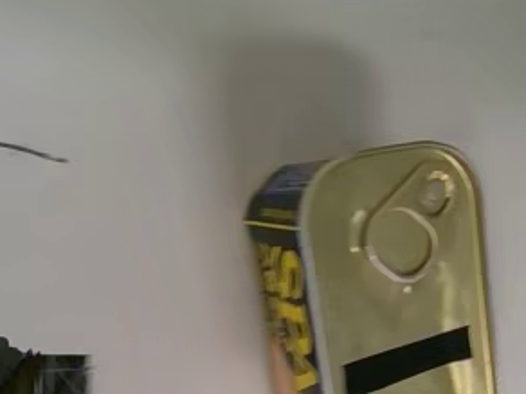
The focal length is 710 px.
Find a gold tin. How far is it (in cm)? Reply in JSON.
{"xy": [366, 240], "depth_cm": 16.5}
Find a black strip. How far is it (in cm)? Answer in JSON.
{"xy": [386, 367], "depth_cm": 17.4}
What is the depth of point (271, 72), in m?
0.20
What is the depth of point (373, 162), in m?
0.16
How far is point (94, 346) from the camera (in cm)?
19.5
